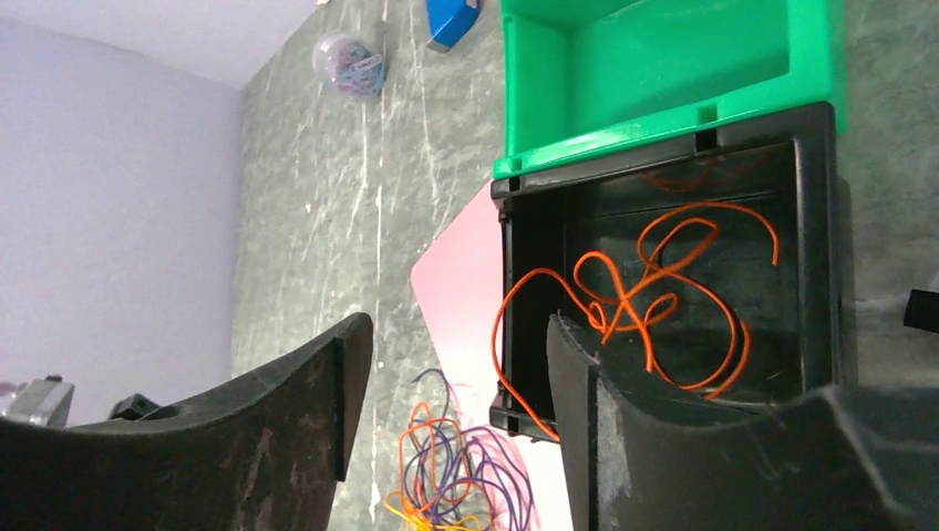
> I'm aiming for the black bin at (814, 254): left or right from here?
My answer: right.
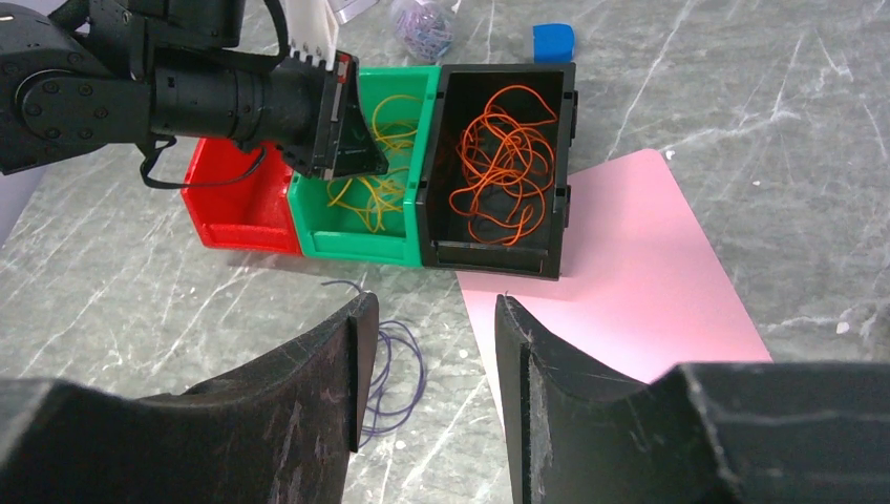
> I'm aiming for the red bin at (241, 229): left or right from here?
My answer: left.
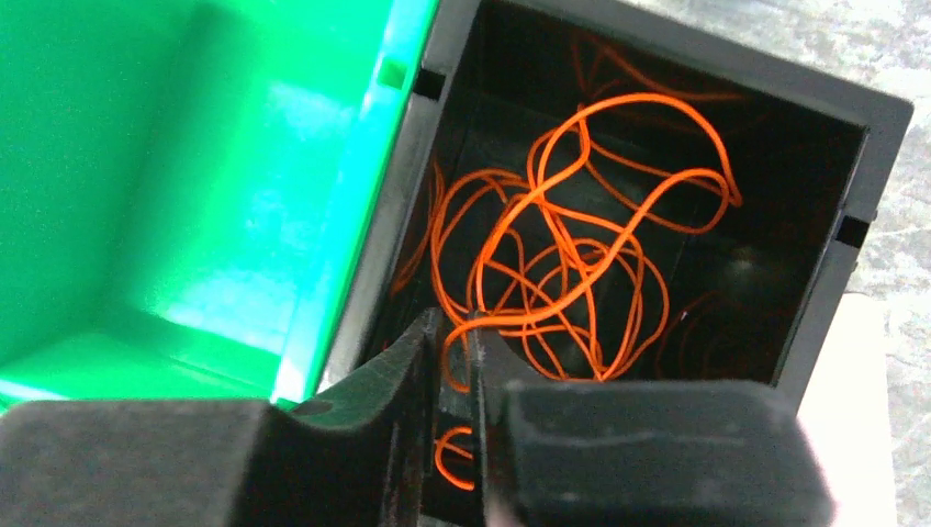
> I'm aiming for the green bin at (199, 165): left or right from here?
My answer: left.
